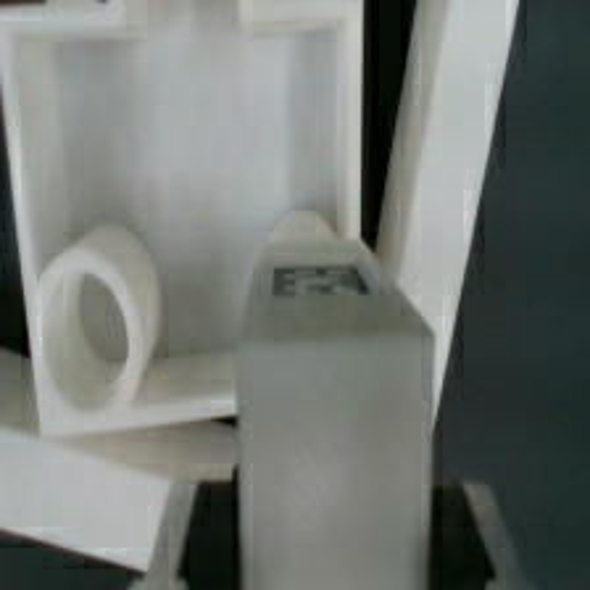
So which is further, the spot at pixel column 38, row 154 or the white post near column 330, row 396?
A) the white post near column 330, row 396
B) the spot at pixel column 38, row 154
B) the spot at pixel column 38, row 154

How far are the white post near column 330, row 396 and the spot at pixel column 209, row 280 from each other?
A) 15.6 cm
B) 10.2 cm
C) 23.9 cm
B) 10.2 cm

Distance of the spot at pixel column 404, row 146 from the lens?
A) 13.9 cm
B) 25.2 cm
A) 13.9 cm

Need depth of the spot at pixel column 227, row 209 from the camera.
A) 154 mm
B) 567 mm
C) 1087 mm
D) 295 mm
A) 154 mm

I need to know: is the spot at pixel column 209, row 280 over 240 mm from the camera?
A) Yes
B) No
B) No

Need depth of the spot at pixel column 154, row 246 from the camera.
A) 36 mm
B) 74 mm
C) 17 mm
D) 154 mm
D) 154 mm

